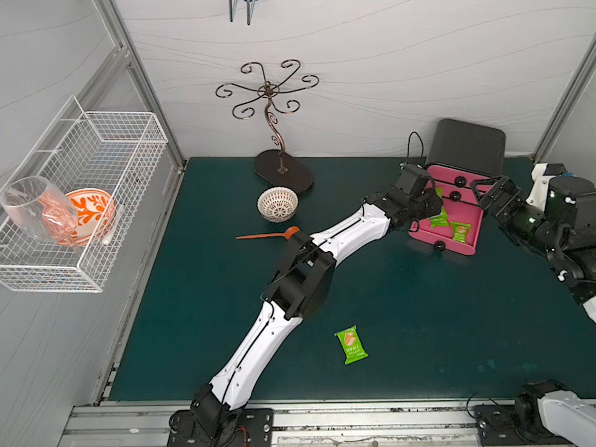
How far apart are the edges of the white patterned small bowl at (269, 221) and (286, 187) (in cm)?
10.8
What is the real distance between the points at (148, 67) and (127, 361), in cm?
73.3
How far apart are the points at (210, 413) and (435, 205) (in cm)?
61.9
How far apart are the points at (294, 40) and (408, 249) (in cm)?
64.0
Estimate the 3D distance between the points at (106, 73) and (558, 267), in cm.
98.7
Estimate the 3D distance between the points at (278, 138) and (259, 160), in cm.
17.9
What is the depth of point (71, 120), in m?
0.756
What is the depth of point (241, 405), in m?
0.672
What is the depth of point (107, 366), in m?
0.876
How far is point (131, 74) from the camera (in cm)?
99.6
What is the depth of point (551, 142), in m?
1.199
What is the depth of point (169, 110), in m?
1.116
